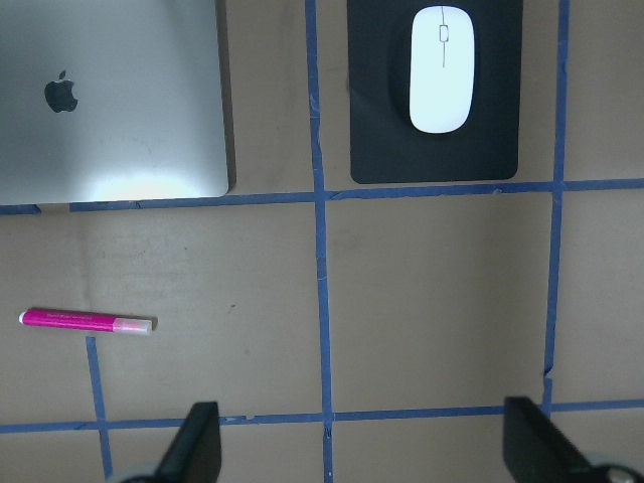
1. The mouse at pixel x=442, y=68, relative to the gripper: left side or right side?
Right
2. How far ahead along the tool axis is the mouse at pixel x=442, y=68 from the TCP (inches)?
11.4 inches
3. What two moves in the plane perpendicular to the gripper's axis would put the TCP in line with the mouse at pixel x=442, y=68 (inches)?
Right: 3.7 inches, up: 7.3 inches
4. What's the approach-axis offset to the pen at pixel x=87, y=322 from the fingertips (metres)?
0.315 metres
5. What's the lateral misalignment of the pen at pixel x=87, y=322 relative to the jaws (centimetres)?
Left: 25.7 centimetres
